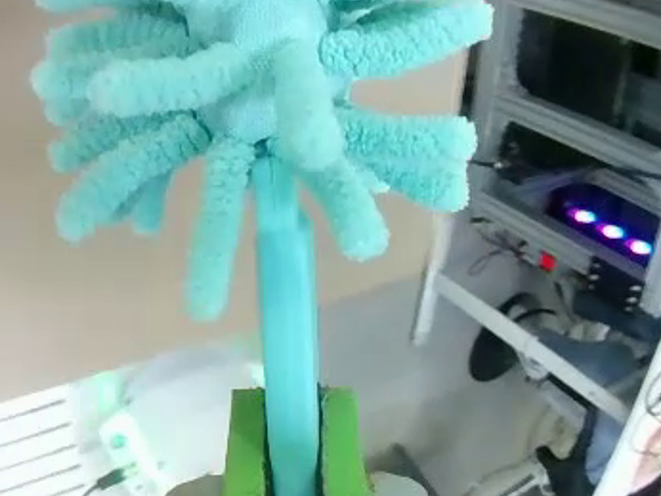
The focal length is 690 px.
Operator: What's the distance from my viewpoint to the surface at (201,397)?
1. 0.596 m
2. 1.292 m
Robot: 1.
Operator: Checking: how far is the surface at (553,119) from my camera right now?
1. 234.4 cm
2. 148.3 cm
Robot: 2.
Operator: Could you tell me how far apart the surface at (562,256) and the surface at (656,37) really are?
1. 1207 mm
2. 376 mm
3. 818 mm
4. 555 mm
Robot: 4.
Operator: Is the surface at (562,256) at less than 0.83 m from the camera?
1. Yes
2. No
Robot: 2.
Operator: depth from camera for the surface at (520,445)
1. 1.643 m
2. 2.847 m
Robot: 2.
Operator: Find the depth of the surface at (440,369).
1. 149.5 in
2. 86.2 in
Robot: 2.
